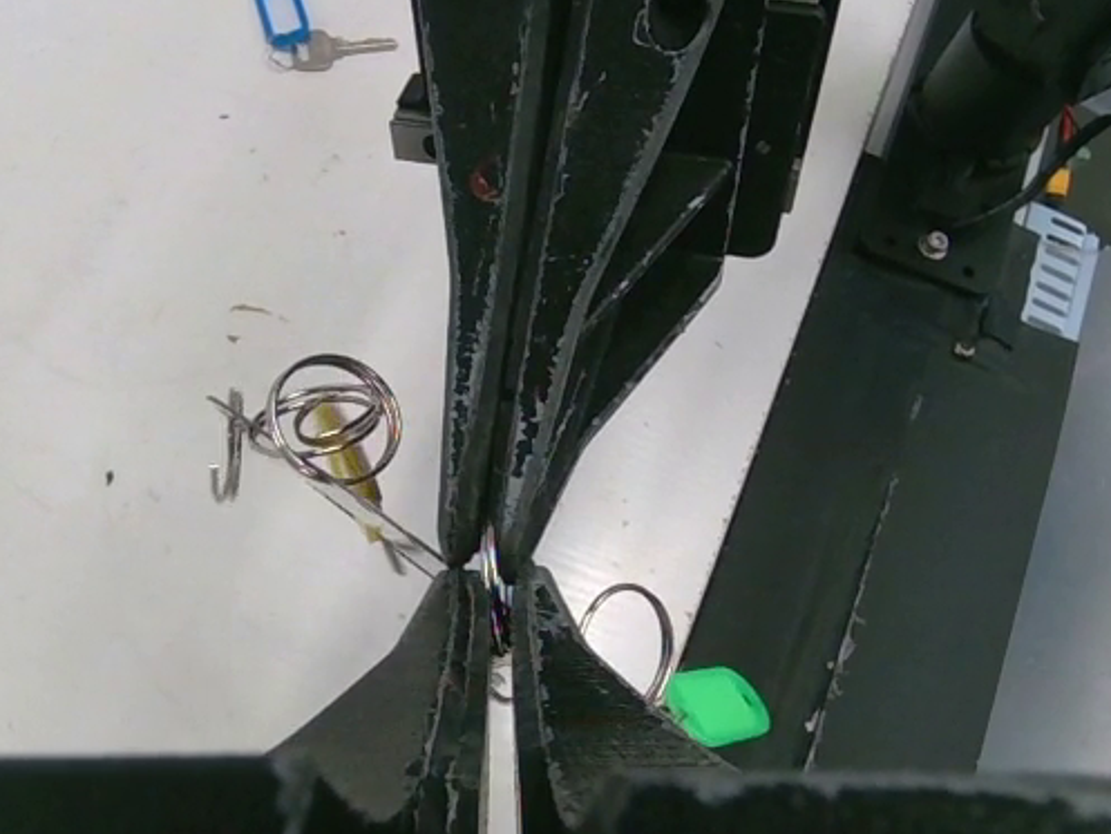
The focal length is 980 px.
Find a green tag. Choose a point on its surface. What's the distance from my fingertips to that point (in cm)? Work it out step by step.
Where the fingertips would meet: pixel (505, 589), depth: about 14.9 cm
Green tag: pixel (714, 700), depth: about 39.0 cm
Ahead = object depth - fingertip depth = 39.0 - 14.9 = 24.1 cm
Right of the fingertips: about 8.2 cm
Down from the fingertips: about 7.5 cm
Distance = sqrt(ahead^2 + right^2 + down^2) = sqrt(24.1^2 + 8.2^2 + 7.5^2) = 26.5 cm
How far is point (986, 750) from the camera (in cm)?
40.0
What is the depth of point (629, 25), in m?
0.126
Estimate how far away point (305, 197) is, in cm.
45.8
